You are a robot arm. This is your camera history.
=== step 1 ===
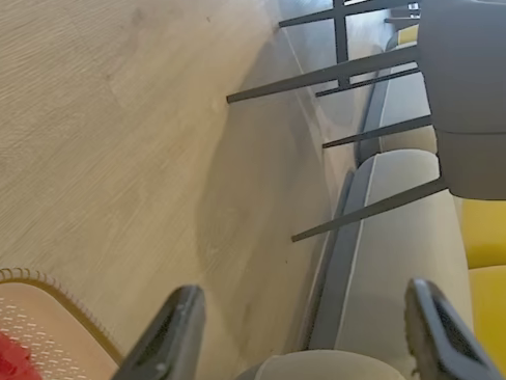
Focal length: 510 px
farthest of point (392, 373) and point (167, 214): Point (167, 214)
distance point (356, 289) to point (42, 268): 82.2 centimeters
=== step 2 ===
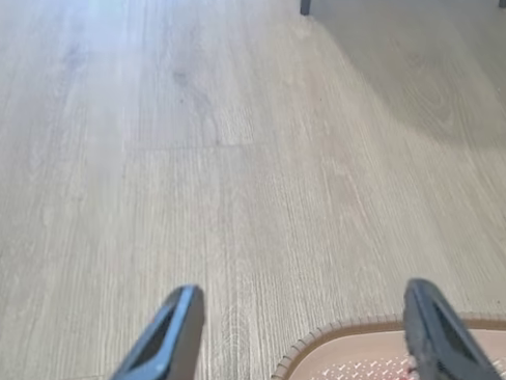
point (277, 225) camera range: 60.6 centimeters
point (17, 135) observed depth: 72.8 centimeters
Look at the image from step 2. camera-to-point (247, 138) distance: 71.0 centimeters
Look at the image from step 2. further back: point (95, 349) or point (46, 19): Point (46, 19)
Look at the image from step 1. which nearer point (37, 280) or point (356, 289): Point (37, 280)
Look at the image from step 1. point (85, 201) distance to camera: 69.2 centimeters
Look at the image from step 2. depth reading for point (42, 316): 54.3 centimeters
